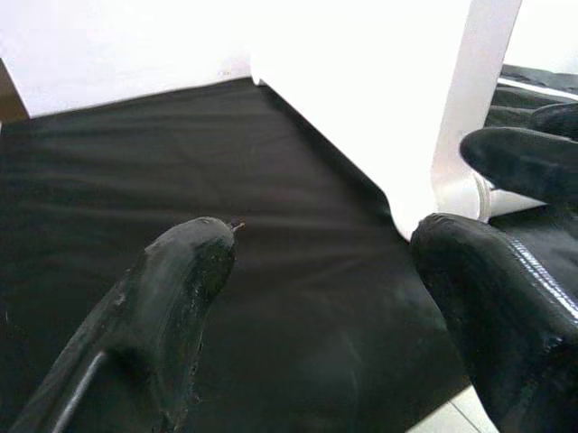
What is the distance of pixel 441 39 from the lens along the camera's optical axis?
0.207m

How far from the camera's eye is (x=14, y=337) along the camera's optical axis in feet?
0.723

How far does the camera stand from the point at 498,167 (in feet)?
0.425

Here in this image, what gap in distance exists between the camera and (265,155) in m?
0.427

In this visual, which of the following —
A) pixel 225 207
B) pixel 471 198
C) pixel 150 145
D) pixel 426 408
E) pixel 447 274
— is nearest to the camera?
pixel 447 274

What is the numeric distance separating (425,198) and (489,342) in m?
0.199

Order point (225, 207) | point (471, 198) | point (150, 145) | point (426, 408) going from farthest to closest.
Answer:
point (150, 145)
point (225, 207)
point (471, 198)
point (426, 408)

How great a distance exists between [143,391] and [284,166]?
0.353m

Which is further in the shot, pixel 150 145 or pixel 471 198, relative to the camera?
pixel 150 145

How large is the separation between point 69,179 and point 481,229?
41.5cm

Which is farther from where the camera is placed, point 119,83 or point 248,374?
point 119,83

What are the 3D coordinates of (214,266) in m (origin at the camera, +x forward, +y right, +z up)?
(0.083, -0.017, -0.012)

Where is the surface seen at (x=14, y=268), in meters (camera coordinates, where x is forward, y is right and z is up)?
(0.277, -0.210, -0.040)

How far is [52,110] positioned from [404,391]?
2.025 ft

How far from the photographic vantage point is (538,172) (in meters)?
0.114

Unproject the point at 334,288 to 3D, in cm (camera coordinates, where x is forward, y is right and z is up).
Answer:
(24.7, 2.9, -4.9)

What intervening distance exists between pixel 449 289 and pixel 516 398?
0.079 feet

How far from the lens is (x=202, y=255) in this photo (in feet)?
0.256

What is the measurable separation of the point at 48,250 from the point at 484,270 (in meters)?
0.326

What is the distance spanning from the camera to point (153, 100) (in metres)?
0.592

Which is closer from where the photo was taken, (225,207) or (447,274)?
(447,274)

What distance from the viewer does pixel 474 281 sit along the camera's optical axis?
0.071 metres

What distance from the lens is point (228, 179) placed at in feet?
1.252
